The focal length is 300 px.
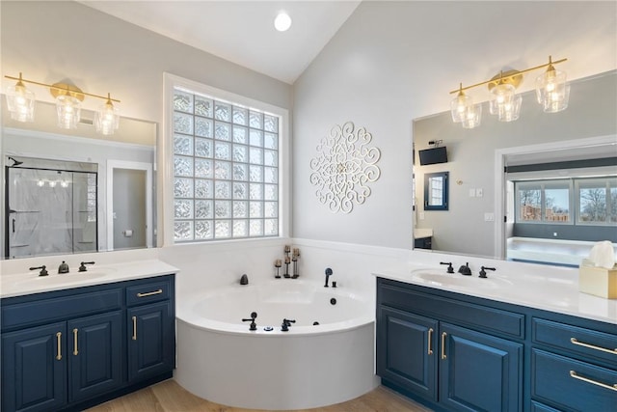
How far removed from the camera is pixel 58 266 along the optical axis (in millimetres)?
2215

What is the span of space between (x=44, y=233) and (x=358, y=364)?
2480 mm

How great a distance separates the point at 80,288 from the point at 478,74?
310cm

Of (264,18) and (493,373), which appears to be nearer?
(493,373)

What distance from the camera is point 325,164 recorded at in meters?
3.28

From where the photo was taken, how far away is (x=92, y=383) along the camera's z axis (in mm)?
1951

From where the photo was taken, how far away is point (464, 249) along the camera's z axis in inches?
90.0

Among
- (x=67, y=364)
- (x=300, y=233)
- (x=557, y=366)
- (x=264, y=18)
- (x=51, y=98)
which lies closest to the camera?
(x=557, y=366)

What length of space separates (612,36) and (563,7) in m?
0.33

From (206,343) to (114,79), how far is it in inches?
87.8

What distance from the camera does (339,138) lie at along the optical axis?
10.3 ft

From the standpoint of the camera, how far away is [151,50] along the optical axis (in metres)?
2.66

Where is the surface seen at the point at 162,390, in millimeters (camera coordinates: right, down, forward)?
(-1081, 1362, 2225)

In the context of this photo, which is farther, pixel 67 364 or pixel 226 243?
pixel 226 243

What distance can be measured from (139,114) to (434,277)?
2.76 m

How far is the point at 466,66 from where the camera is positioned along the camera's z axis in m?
2.26

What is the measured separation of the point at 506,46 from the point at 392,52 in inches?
36.4

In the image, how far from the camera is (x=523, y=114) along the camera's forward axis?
6.61 ft

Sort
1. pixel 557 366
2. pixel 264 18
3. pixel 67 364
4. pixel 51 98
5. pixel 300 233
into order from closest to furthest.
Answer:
pixel 557 366
pixel 67 364
pixel 51 98
pixel 264 18
pixel 300 233

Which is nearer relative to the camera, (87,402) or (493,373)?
(493,373)

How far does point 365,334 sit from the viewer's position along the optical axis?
227 centimetres

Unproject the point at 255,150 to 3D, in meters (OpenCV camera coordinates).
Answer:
(-0.61, -0.64, 3.47)

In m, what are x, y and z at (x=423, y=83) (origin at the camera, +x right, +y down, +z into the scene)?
(0.96, -1.02, 2.51)
